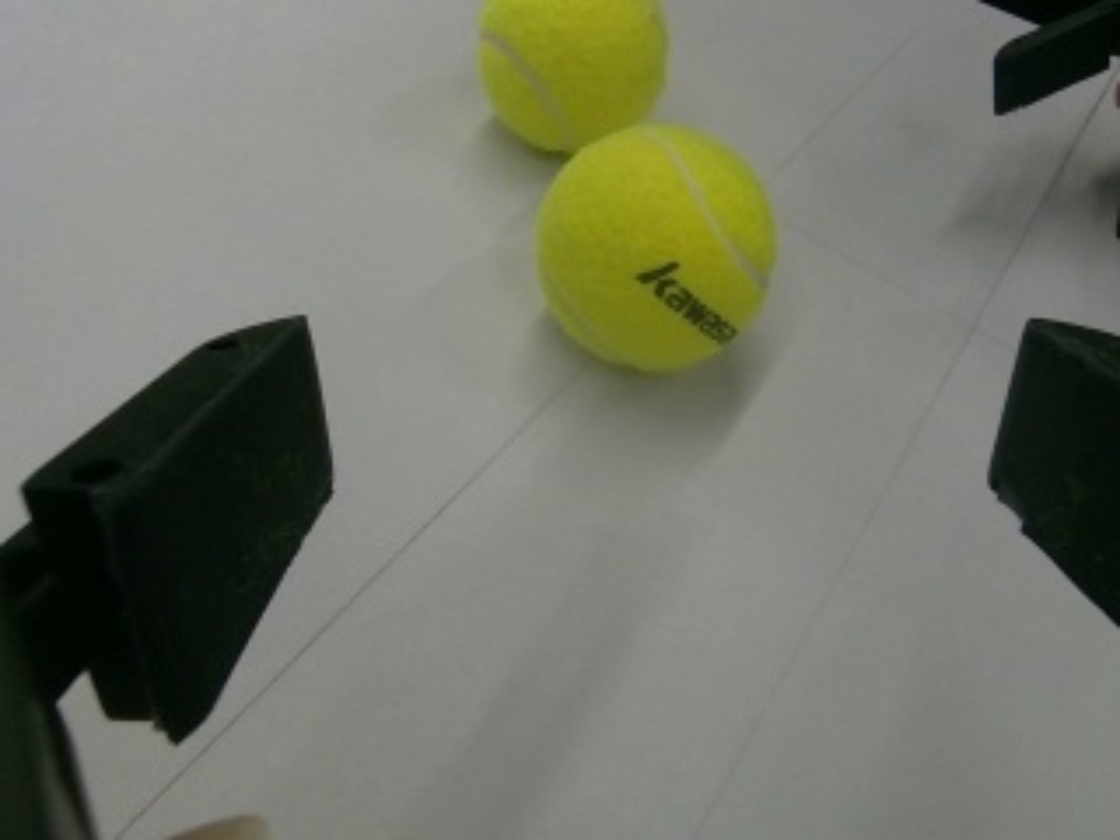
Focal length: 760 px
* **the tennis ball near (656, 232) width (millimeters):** 61
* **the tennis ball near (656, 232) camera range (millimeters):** 182
